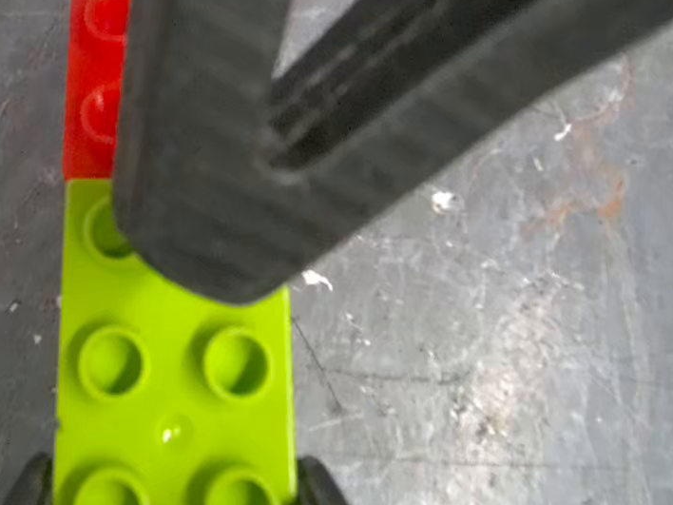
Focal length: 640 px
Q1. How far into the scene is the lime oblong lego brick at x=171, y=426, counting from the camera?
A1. 3.3 inches

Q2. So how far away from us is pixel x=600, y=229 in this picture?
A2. 7.2 inches

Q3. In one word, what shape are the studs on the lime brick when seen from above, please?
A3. Round

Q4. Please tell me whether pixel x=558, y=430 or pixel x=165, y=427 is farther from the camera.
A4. pixel x=558, y=430

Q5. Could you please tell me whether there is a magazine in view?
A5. No, there is no magazine in view.

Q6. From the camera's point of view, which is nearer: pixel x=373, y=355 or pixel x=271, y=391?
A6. pixel x=271, y=391

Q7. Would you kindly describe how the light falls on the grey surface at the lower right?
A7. The light makes a bright, glossy reflection on the scuffed surface there.

